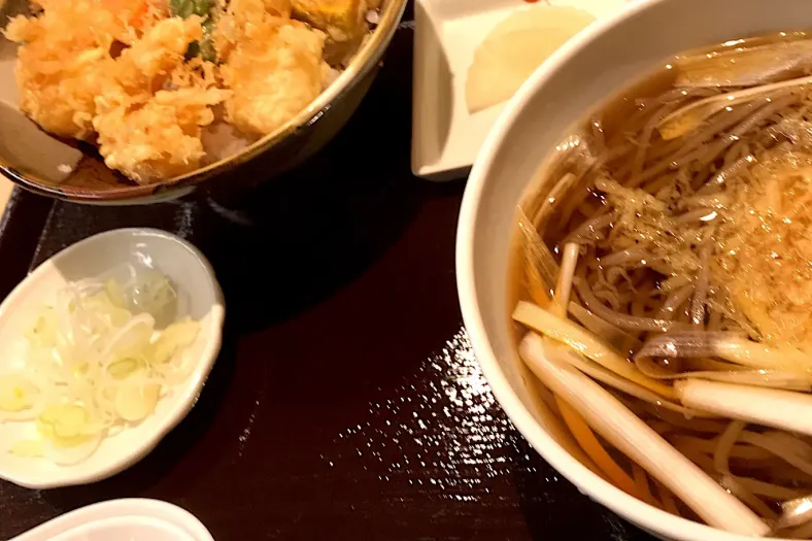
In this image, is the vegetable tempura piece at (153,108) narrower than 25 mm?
No.

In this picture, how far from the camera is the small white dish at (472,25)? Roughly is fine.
450 mm.

